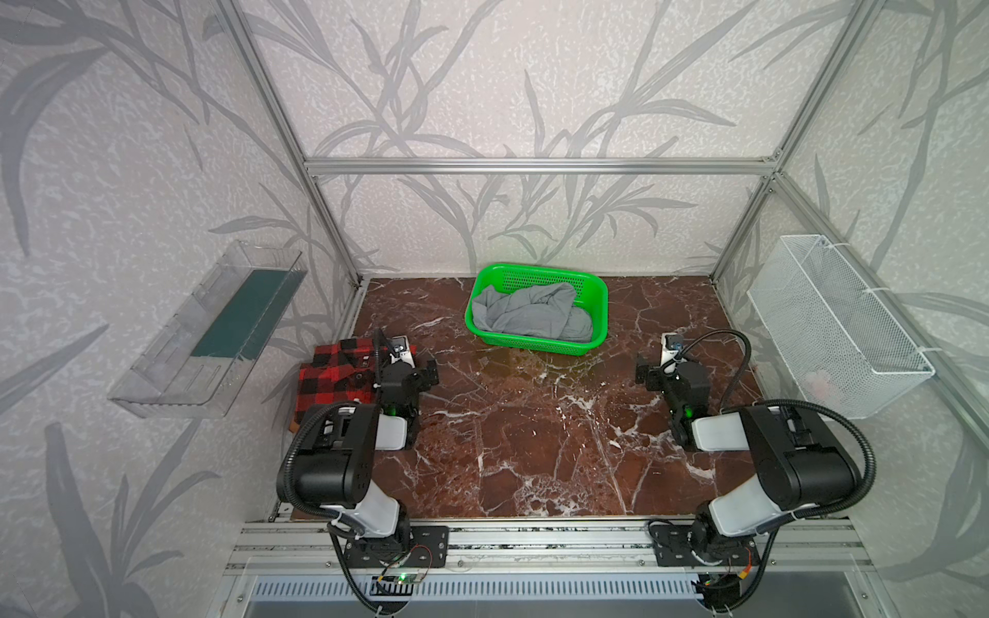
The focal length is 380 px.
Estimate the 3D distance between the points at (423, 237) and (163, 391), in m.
0.723
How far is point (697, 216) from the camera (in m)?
1.131
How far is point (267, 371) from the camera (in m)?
0.867
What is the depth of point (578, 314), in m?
1.091
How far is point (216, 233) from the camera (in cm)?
72.0
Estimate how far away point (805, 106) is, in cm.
86.2
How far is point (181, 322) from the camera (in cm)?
64.1
